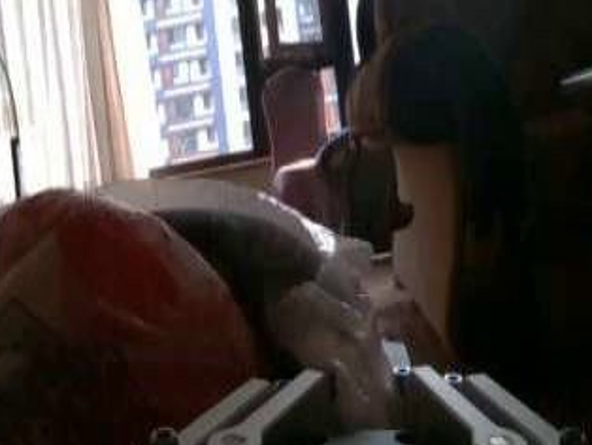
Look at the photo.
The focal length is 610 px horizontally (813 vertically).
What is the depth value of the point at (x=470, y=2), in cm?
181.0 centimetres.
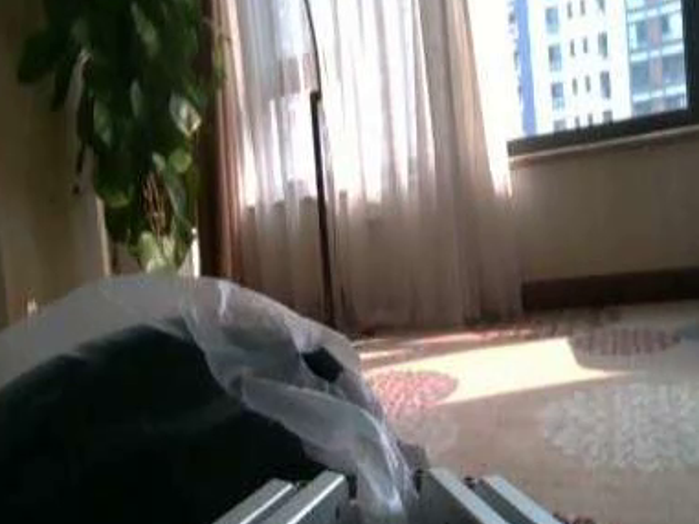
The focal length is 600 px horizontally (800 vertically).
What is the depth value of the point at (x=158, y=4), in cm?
212.1 centimetres.
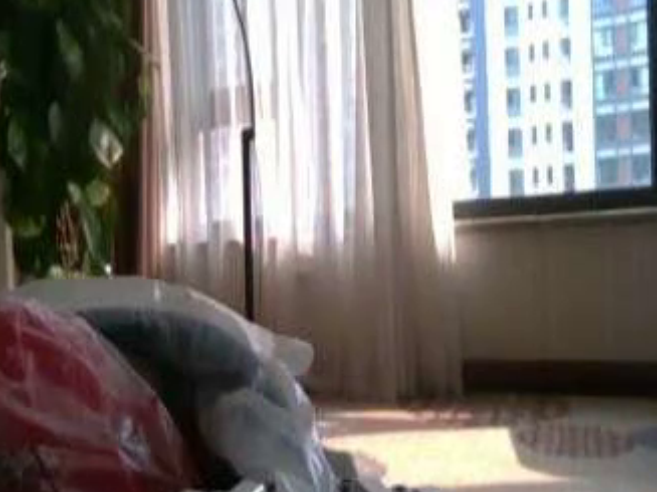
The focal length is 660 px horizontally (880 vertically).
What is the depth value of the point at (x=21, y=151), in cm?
196.0 centimetres.
